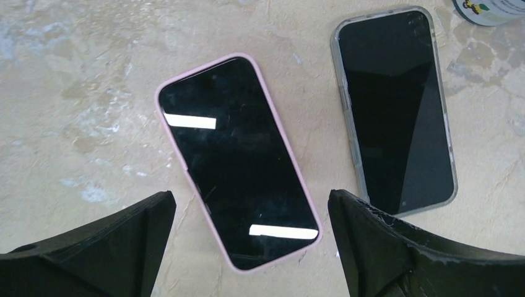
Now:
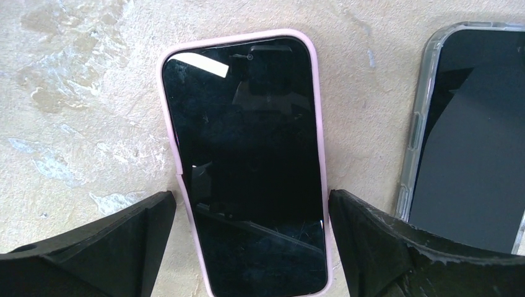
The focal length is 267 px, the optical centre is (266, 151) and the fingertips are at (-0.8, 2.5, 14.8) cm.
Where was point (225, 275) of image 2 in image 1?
[237, 244]
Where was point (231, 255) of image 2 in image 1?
[238, 226]
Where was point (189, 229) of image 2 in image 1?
[203, 218]
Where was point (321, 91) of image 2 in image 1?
[269, 90]
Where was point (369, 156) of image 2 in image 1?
[320, 125]
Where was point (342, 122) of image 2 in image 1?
[291, 106]
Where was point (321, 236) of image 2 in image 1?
[301, 194]
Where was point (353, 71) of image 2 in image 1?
[287, 70]
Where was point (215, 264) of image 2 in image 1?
[228, 236]
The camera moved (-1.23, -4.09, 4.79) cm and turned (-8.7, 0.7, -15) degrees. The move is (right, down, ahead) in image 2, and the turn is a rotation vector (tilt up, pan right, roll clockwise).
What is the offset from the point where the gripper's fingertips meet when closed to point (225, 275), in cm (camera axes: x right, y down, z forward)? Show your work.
Match in image 1: (237, 244)
Lens distortion: small
With the camera's turn undone = (237, 244) rotated by (8.7, -0.7, 15) degrees = (218, 191)
Disparity in y = 191 - 275 = -84 px
Pixels from centre = 191 - 151 = 40 px
Depth = (focal length * move down - pixels from centre * move ahead) / disparity = (267 * (-4.09) - 40 * 4.79) / (-84) = (-1092.03 - 191.6) / (-84) = -1283.63 / (-84) = 15.3 cm
Right of the camera = (x - centre x) * depth / focal length = (225 - 266) * 15.3 / 267 = -2.3 cm
Down from the camera = (y - centre y) * depth / focal length = (275 - 151) * 15.3 / 267 = 7.1 cm
From the fingertips = (right, down, depth) - fingertips = (-2.3, 7.1, 15.3) - (-0.8, 2.5, 14.8) = (-1.5, 4.6, 0.5) cm
Between the fingers? no
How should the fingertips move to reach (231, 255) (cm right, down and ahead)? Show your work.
Match in image 1: (238, 226)
Lens distortion: small
With the camera's turn undone = (238, 226) rotated by (8.7, -0.7, 15) degrees = (223, 174)
Disparity in y = 174 - 255 = -81 px
Pixels from centre = 174 - 151 = 23 px
Depth = (focal length * move down - pixels from centre * move ahead) / disparity = (267 * (-4.09) - 23 * 4.79) / (-81) = (-1092.03 - 110.17) / (-81) = -1202.2 / (-81) = 14.8 cm
Right of the camera = (x - centre x) * depth / focal length = (231 - 266) * 14.8 / 267 = -1.9 cm
Down from the camera = (y - centre y) * depth / focal length = (255 - 151) * 14.8 / 267 = 5.8 cm
From the fingertips = (right, down, depth) - fingertips = (-1.9, 5.8, 14.8) - (-0.8, 2.5, 14.8) = (-1.1, 3.3, 0.0) cm
Between the fingers? no
